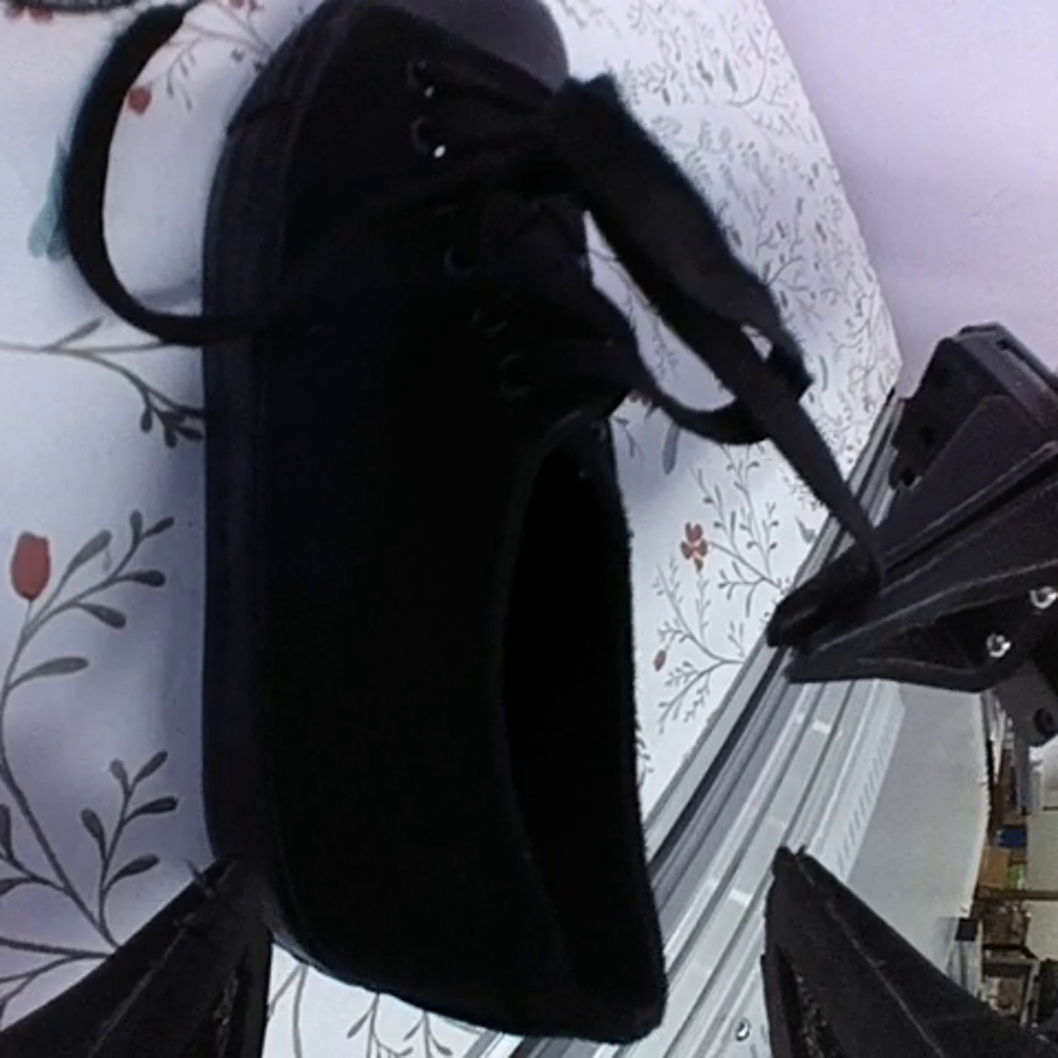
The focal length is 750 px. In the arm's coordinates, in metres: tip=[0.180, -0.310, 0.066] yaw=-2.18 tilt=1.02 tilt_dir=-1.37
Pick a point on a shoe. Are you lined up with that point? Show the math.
Shoe: at (419, 770)
Where the gripper would land, going straight down: (511, 897)
Gap right in the picture ~ -0.005 m
Gap up in the picture ~ 0.018 m
Picture right, in the arm's axes = (cos(yaw), sin(yaw)) = (cos(-2.18), sin(-2.18)) = (-0.572, -0.820)
Picture up, in the arm's axes = (-sin(yaw), cos(yaw)) = (0.820, -0.572)
Move = gap right * picture right + gap up * picture up = -0.005 * (-0.572, -0.820) + 0.018 * (0.820, -0.572) = (0.018, -0.006) m
Goal = tip + move = (0.180, -0.310) + (0.018, -0.006) = (0.198, -0.316) m
Distance to move = sqrt(0.018**2 + (-0.006)**2) = 0.019 m
Lined up (within 0.02 m)? 0.019 < 0.02, so yes
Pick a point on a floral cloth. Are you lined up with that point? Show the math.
Floral cloth: at (7, 439)
Where the gripper would land, going straight down: (511, 897)
Gap right in the picture ~ -0.058 m
Gap up in the picture ~ 0.067 m
Picture right, in the arm's axes = (cos(yaw), sin(yaw)) = (cos(-2.18), sin(-2.18)) = (-0.572, -0.820)
Picture up, in the arm's axes = (-sin(yaw), cos(yaw)) = (0.820, -0.572)
Move = gap right * picture right + gap up * picture up = -0.058 * (-0.572, -0.820) + 0.067 * (0.820, -0.572) = (0.088, 0.009) m
Goal = tip + move = (0.180, -0.310) + (0.088, 0.009) = (0.268, -0.301) m
Distance to move = sqrt(0.088**2 + 0.009**2) = 0.088 m
Lined up (within 0.02 m)? 0.088 >= 0.02, so no
